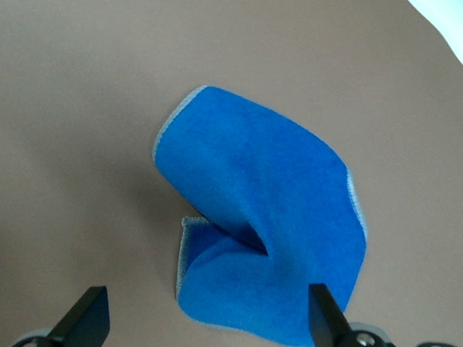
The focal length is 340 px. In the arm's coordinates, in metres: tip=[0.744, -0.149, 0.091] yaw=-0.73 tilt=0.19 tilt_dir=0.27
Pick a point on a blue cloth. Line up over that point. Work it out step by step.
Blue cloth: pixel (281, 227)
Going straight down, the gripper lands at: (205, 261)
Gap right in the image ≈ 0.050 m
Gap up in the image ≈ 0.021 m
Image right, in the arm's axes = (cos(yaw), sin(yaw)) = (cos(-0.73), sin(-0.73)) = (0.745, -0.667)
Image up, in the arm's axes = (-sin(yaw), cos(yaw)) = (0.667, 0.745)
Move = gap right × image right + gap up × image up = 0.050 × (0.745, -0.667) + 0.021 × (0.667, 0.745) = (0.051, -0.018) m
New position = tip + move = (0.744, -0.149) + (0.051, -0.018) = (0.795, -0.167) m
Distance to move = √(0.051² + (-0.018)²) = 0.054 m
Lined up already (within 0.02 m)? 0.054 ≥ 0.02, so no
